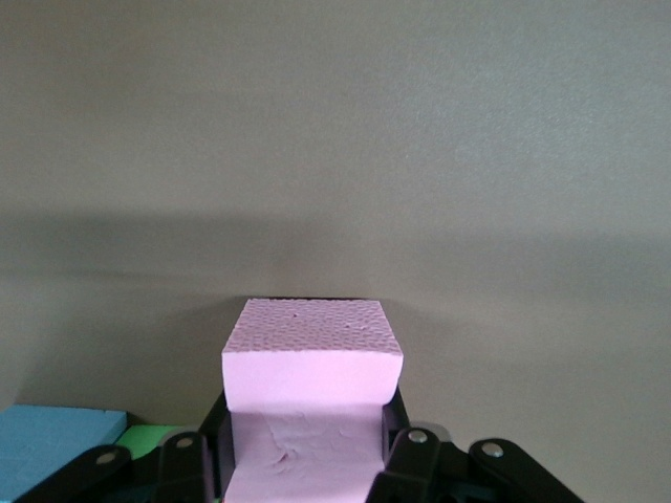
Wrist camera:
- Who is nearer to the camera, the surface at (96,453) or the surface at (577,364)?
- The surface at (96,453)
- which is deeper the surface at (627,59) or the surface at (556,428)
- The surface at (556,428)
- how far away is the surface at (390,206) from the surface at (556,428)
- 0.146 m
- Need depth of the surface at (294,225) from the camera.
- 0.187 m
- Range to the surface at (390,206)?
- 0.187 m
